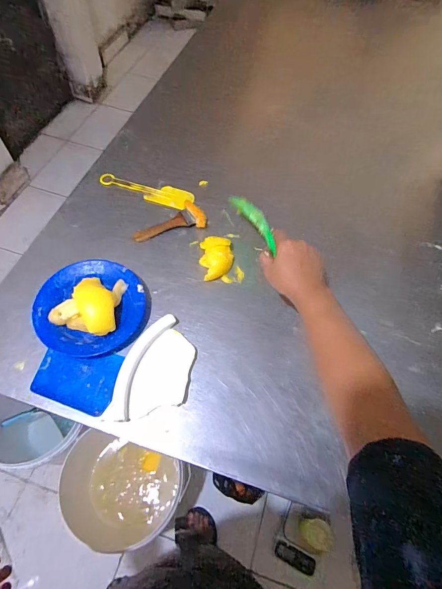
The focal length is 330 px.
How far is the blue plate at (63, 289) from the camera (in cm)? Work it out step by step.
Edge pixels: (31, 310), (150, 310)
Actual size ≈ 18.7 cm
Size in the image = 150 - 31 = 119 px
Distance from the camera = focal length · actual size / size in the image = 330 · 18.7 / 119 = 51.9 cm
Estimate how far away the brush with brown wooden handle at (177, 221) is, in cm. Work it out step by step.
Edge pixels: (133, 235), (207, 219)
Actual size ≈ 14.2 cm
Size in the image = √((207 - 133)² + (235 - 219)²) = 76 px
Distance from the camera = focal length · actual size / size in the image = 330 · 14.2 / 76 = 61.7 cm
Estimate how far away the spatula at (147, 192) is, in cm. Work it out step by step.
Edge pixels: (99, 177), (194, 202)
Actual size ≈ 19.5 cm
Size in the image = √((194 - 99)² + (202 - 177)²) = 98 px
Distance from the camera = focal length · actual size / size in the image = 330 · 19.5 / 98 = 65.7 cm
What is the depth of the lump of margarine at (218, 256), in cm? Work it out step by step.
Edge pixels: (214, 236), (214, 280)
Actual size ≈ 7.8 cm
Size in the image = 280 - 236 = 44 px
Distance from the camera = focal length · actual size / size in the image = 330 · 7.8 / 44 = 58.5 cm
